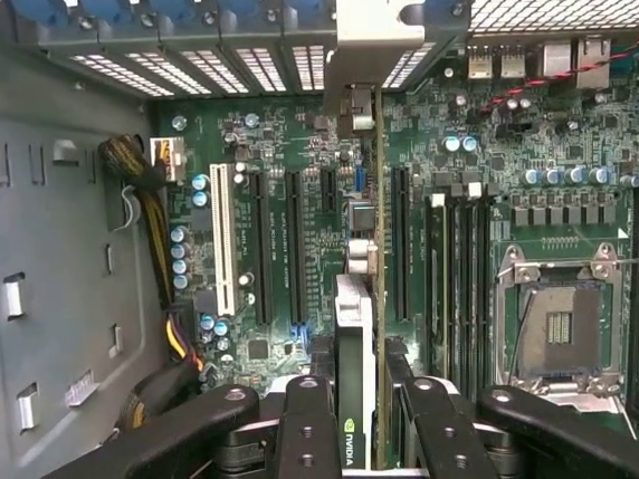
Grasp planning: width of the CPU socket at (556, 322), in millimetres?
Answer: 78 mm
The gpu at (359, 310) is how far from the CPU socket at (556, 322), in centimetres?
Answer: 18.3 cm
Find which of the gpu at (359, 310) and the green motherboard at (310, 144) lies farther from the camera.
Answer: the green motherboard
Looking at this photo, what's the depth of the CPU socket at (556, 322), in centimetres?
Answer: 26.6 cm
